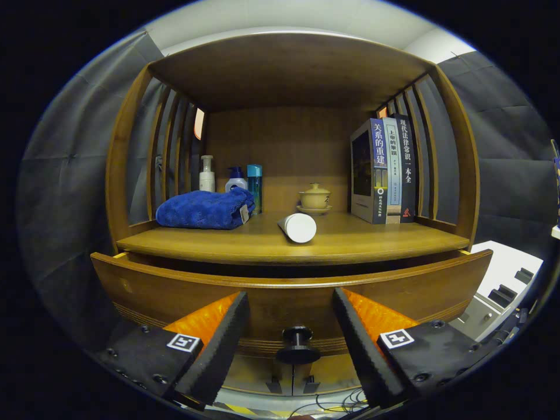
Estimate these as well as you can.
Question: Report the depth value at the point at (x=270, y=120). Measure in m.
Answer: ~0.530 m.

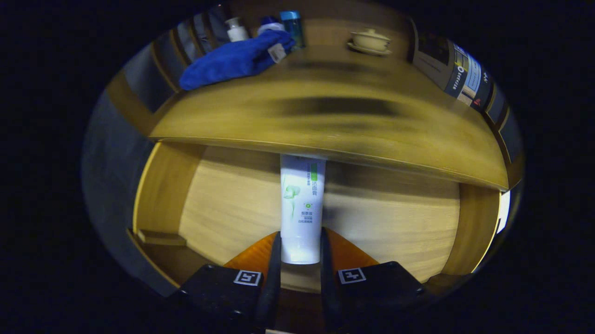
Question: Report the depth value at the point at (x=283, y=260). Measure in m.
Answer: ~0.115 m.

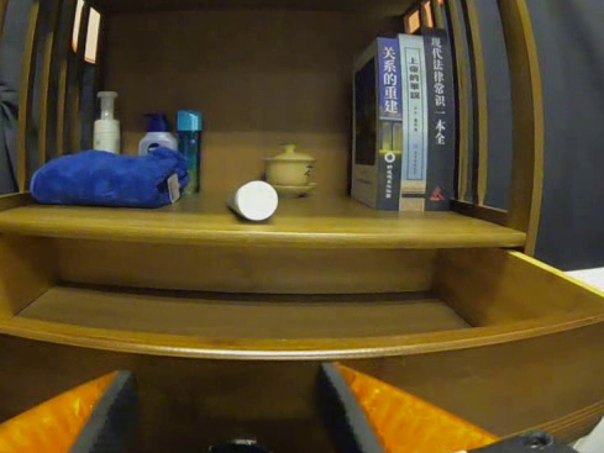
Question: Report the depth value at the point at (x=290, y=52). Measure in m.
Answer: ~0.646 m.

